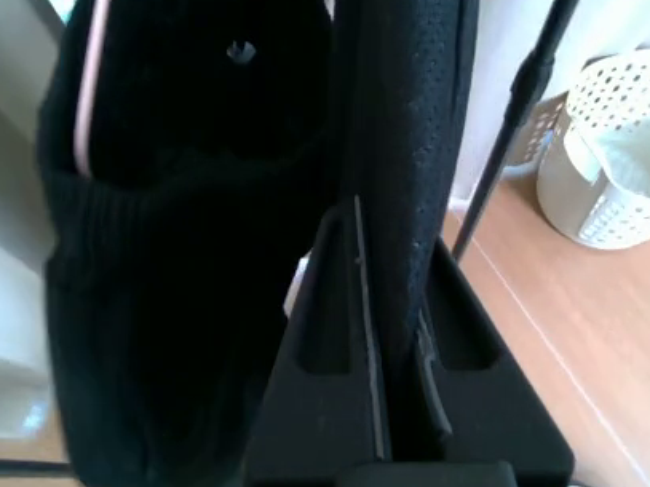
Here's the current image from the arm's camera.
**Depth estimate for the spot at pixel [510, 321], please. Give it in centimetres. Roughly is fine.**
About 124 cm from the camera.

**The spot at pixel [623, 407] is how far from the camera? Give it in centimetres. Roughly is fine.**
Roughly 113 cm.

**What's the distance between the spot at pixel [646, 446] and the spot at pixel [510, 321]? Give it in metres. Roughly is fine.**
The distance is about 0.38 m.

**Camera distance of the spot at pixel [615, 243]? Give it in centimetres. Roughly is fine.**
The depth is 123 cm.

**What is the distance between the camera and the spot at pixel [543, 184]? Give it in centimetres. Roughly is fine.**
It's about 129 cm away.

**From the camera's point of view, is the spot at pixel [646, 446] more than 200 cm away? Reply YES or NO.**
NO.

